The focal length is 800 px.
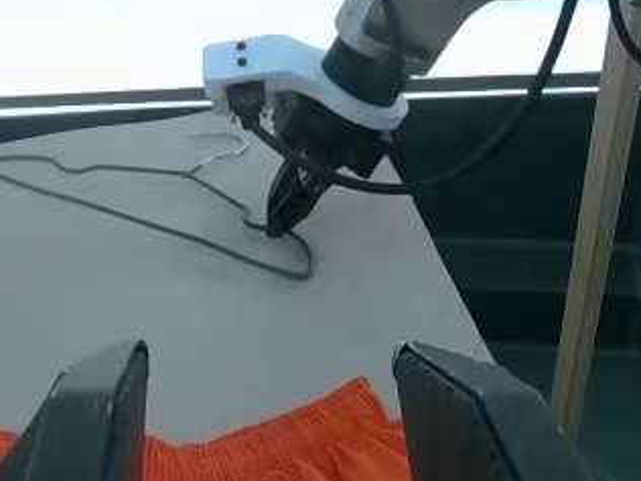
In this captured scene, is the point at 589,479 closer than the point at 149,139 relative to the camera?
Yes

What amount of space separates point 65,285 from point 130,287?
4.6 cm

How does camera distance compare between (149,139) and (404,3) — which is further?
(149,139)

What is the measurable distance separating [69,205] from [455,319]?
1.031 ft

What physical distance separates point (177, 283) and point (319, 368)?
0.418ft

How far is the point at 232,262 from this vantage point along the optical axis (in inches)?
20.21

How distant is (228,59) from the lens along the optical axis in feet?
1.557

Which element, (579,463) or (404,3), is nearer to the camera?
(579,463)

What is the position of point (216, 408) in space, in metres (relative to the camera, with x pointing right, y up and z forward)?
(-0.052, -0.084, 0.392)

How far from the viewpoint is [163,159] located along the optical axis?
65.7 centimetres

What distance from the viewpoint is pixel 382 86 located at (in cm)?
47.8

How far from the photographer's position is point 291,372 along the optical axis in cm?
41.4

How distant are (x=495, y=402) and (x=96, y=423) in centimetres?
3.8

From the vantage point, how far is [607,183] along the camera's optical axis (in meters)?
0.784

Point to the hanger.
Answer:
(155,216)

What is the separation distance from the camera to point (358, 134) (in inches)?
19.35

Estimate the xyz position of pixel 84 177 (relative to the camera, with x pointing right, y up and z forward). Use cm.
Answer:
(-19.4, 5.3, 64.3)

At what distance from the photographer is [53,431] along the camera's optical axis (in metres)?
0.070
